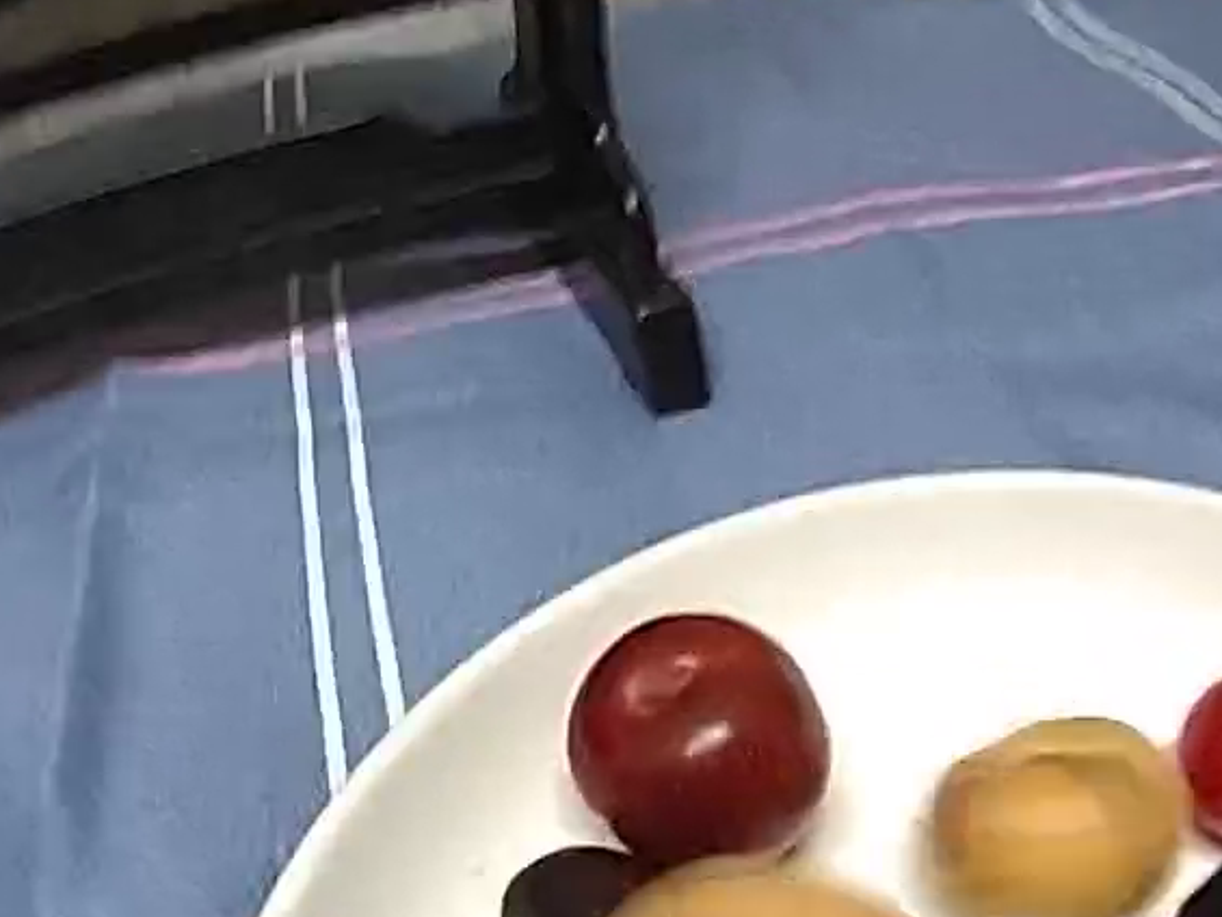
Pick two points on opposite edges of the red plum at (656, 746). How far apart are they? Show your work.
Real size ≈ 3.9 cm
Edges: (568, 765), (820, 712)
Size in pixels = sqrt((820 - 568)^2 + (765 - 712)^2) = 258 px
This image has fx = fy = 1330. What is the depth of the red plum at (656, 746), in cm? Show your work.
Distance = focal length * real size / size in pixels = 1330 * 3.9 / 258 = 20.1 cm
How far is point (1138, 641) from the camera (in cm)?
23.4
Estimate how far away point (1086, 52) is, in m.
0.444
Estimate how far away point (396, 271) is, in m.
0.394
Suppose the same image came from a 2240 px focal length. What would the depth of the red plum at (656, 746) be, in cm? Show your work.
Distance = focal length * real size / size in pixels = 2240 * 3.9 / 258 = 33.9 cm
